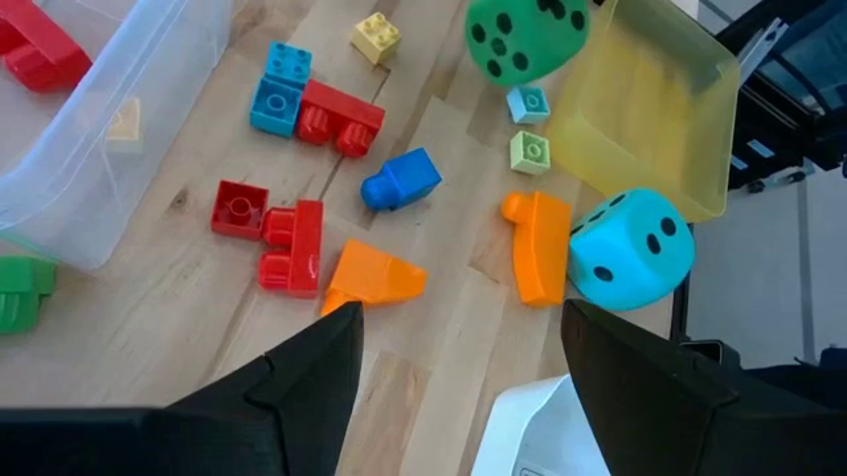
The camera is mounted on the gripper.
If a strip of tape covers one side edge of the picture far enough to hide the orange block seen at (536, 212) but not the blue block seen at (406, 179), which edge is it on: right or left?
right

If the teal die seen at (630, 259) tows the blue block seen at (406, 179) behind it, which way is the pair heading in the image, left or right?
right

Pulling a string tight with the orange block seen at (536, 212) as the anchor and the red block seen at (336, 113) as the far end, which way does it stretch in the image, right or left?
left

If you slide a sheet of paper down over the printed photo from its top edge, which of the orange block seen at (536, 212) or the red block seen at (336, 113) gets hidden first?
the red block

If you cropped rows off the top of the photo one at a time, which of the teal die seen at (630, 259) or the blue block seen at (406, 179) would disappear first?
the blue block

